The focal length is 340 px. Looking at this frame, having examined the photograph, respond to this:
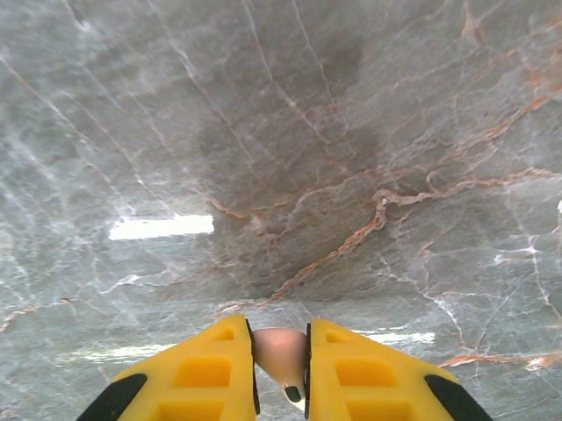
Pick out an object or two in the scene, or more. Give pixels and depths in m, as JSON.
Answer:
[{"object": "tiny pink earbud", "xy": [279, 353], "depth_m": 0.091}, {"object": "worktop", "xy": [263, 132], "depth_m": 0.083}]

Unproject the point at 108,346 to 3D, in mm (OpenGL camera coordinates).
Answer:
(-59, -47, -115)

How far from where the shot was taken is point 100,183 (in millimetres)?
90

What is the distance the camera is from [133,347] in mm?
115

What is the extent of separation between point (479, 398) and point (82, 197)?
0.146 m

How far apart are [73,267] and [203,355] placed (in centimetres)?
5.7

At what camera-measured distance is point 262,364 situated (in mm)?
92

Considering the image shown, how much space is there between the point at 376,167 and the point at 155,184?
57mm

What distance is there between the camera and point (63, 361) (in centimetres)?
11.8

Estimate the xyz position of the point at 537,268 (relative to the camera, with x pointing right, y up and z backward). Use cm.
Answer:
(7.3, -1.8, -9.8)

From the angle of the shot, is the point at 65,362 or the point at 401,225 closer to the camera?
the point at 401,225

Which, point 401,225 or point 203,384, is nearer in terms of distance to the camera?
point 203,384

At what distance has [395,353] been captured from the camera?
0.235 feet

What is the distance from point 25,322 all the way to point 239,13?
0.115m

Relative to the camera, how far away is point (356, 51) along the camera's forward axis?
0.075m

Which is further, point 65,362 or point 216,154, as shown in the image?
point 65,362

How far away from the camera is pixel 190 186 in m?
0.089

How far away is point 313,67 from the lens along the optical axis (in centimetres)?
7.7
